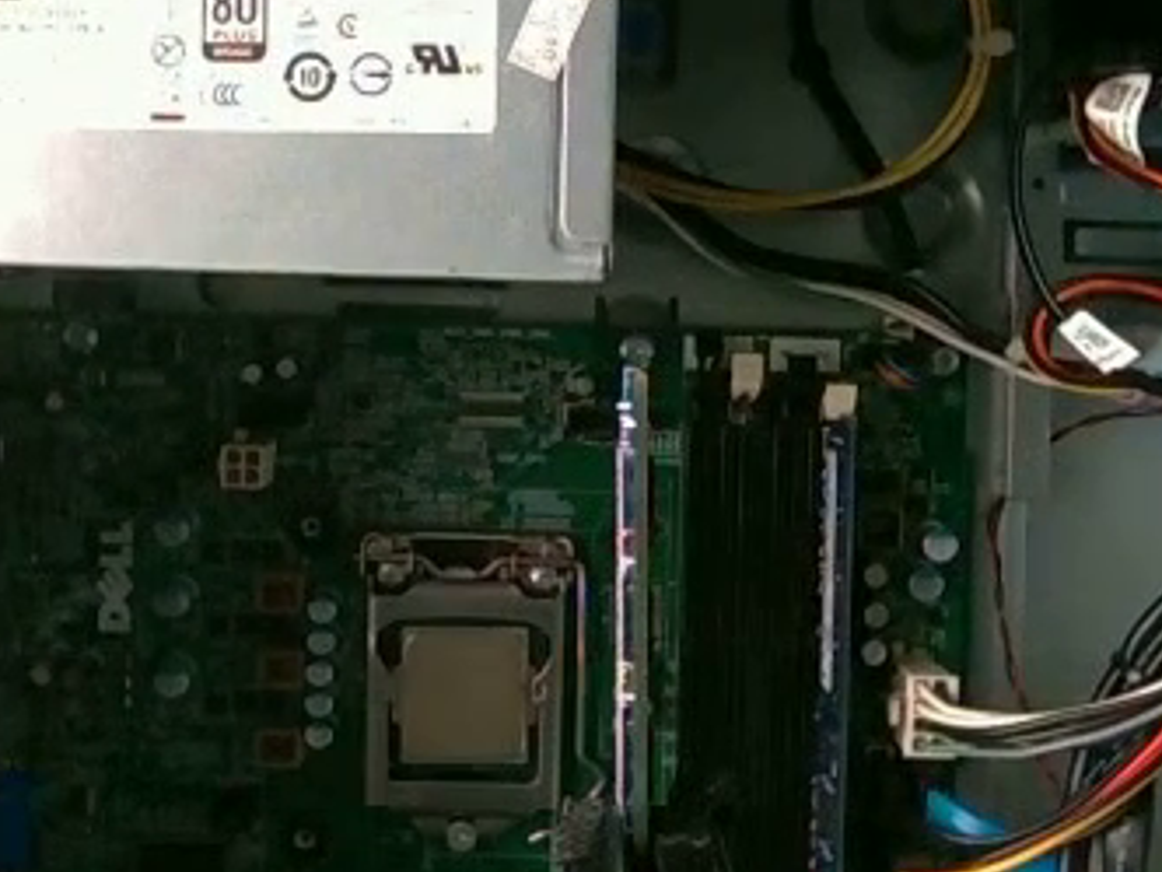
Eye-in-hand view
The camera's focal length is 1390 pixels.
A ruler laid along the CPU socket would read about six centimetres.
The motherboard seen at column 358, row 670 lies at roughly thirty-three centimetres from the camera.
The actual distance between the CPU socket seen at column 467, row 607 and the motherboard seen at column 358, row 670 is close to three centimetres.
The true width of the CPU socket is four centimetres.
